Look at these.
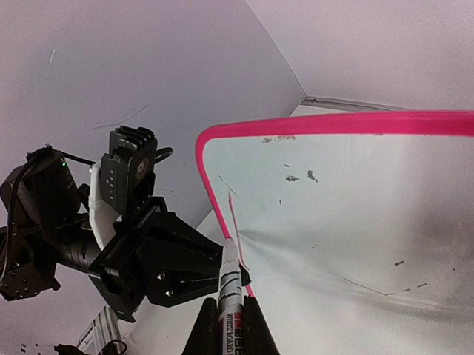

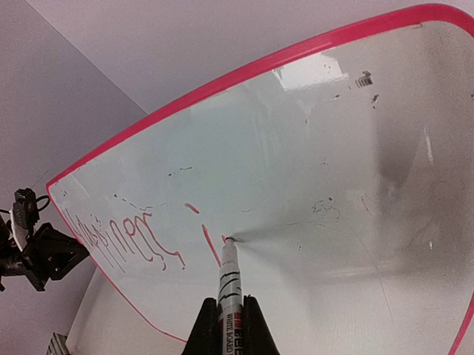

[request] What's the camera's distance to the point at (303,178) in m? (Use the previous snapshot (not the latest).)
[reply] 0.094 m
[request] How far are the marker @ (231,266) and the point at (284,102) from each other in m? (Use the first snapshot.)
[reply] 0.564 m
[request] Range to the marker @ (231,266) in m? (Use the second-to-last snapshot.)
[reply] 0.115 m
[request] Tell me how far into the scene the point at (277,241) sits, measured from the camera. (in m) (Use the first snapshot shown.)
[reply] 0.128 m
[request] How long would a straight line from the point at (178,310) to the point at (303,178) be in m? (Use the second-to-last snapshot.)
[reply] 0.443 m
